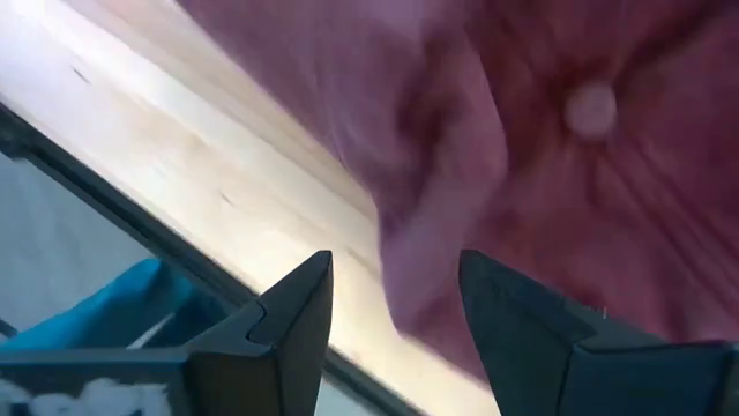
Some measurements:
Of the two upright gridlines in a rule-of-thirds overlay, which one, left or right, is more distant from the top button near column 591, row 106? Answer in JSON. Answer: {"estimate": "left"}
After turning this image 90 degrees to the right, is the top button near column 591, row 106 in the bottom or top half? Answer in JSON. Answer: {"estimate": "bottom"}
